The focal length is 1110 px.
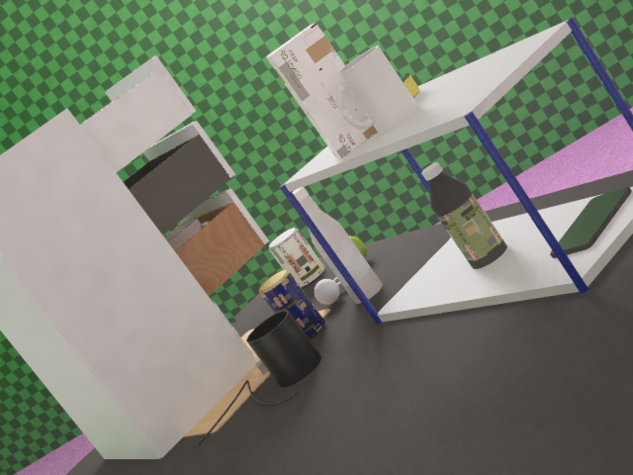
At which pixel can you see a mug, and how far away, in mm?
(376, 92), 1587 mm

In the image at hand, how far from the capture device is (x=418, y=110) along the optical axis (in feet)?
5.288

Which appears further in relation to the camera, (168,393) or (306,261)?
(306,261)

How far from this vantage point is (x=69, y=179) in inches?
75.35

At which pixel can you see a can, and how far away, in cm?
[297,257], 229.8 cm

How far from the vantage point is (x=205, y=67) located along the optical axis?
495.3cm

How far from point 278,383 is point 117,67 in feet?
11.200

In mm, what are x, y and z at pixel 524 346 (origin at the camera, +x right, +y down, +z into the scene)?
(265, 139, 1411)

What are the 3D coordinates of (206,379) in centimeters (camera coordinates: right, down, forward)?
(-19.8, 25.5, 199.1)

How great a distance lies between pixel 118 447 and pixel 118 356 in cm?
22.1

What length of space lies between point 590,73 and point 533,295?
3405mm

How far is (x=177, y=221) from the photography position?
6.676 ft

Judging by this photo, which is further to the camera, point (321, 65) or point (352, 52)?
point (352, 52)

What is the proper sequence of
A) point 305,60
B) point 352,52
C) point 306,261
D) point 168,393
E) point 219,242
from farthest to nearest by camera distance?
1. point 352,52
2. point 306,261
3. point 219,242
4. point 168,393
5. point 305,60

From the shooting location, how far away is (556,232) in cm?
165.1

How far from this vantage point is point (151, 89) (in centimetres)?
205.2

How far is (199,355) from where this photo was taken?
1992mm

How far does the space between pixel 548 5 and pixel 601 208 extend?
3241 millimetres

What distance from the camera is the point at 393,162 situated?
16.345 ft
